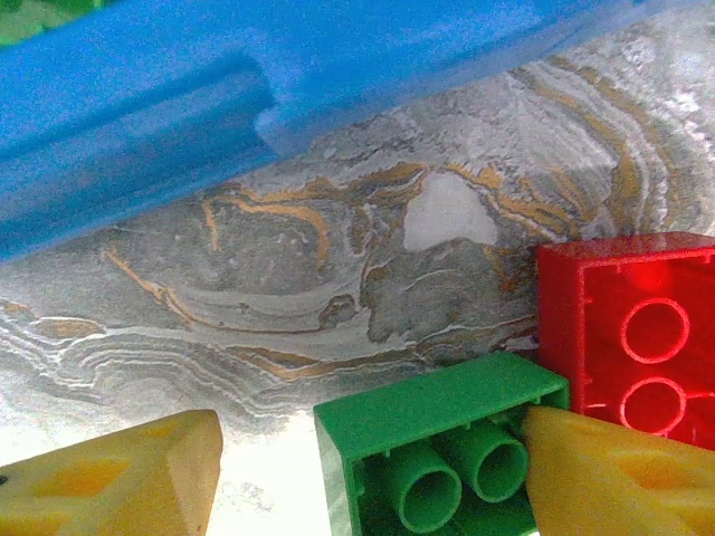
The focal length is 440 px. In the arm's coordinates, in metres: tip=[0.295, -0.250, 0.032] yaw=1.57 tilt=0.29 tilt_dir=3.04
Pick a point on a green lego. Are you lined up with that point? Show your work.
Green lego: pixel (436, 430)
Going straight down, the gripper lands at: (369, 433)
Offset right in the image: about 0.012 m
Offset up in the image: about 0.006 m
Image right, in the arm's axes = (cos(yaw), sin(yaw)) = (cos(1.57), sin(1.57)) = (0.001, 1.000)
Image up, in the arm's axes = (-sin(yaw), cos(yaw)) = (-1.000, 0.001)
Move = offset right * image right + offset up * image up = 0.012 * (0.001, 1.000) + 0.006 * (-1.000, 0.001) = (-0.006, 0.012) m
Target = tip + move = (0.295, -0.250) + (-0.006, 0.012) = (0.289, -0.238) m
Distance to move = sqrt((-0.006)^2 + 0.012^2) = 0.013 m
Lined up (within 0.02 m)? 0.013 < 0.02, so yes
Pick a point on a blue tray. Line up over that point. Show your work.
Blue tray: pixel (225, 89)
Going straight down, the gripper lands at: (369, 433)
Offset right in the image: about -0.016 m
Offset up in the image: about 0.060 m
Image right, in the arm's axes = (cos(yaw), sin(yaw)) = (cos(1.57), sin(1.57)) = (0.001, 1.000)
Image up, in the arm's axes = (-sin(yaw), cos(yaw)) = (-1.000, 0.001)
Move = offset right * image right + offset up * image up = -0.016 * (0.001, 1.000) + 0.060 * (-1.000, 0.001) = (-0.060, -0.016) m
Target = tip + move = (0.295, -0.250) + (-0.060, -0.016) = (0.235, -0.266) m
Distance to move = sqrt((-0.060)^2 + (-0.016)^2) = 0.062 m
Lined up before the move (within 0.02 m)? 0.062 >= 0.02, so no
